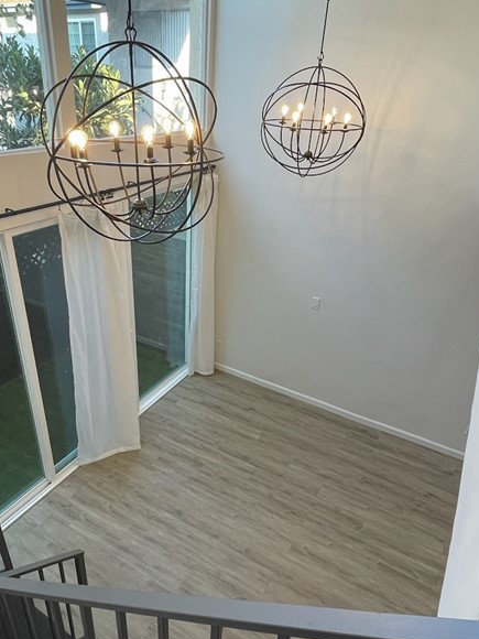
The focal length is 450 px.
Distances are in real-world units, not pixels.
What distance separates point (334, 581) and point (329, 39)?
4.10 meters

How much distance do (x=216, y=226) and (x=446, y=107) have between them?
224cm

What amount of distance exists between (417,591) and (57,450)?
3.01m

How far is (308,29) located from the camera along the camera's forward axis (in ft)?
12.2

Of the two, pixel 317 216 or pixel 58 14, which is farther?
pixel 317 216

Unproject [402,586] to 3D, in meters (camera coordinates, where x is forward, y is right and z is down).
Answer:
(3.18, 1.14, 1.90)

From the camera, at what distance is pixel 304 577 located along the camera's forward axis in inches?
126

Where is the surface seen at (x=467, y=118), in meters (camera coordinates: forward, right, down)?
(3.46, 1.66, -1.47)

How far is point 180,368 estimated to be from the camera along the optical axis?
5.24 m

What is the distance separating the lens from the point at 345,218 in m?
4.12

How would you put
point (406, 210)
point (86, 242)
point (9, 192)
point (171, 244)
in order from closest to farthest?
point (9, 192)
point (86, 242)
point (406, 210)
point (171, 244)

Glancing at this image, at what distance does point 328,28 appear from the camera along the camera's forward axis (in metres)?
3.63

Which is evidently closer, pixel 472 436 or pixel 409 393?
pixel 472 436

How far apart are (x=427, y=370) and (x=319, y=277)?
131cm

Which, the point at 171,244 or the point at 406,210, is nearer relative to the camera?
the point at 406,210

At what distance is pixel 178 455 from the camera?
414 cm

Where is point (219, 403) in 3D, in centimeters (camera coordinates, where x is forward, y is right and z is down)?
(485, -23, 93)

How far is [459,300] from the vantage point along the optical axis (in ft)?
12.8

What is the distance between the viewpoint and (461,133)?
138 inches

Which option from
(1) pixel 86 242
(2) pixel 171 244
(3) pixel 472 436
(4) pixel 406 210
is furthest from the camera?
(2) pixel 171 244

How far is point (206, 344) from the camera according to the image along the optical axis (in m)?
5.11

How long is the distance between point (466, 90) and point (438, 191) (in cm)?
70

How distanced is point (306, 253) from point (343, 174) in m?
0.79
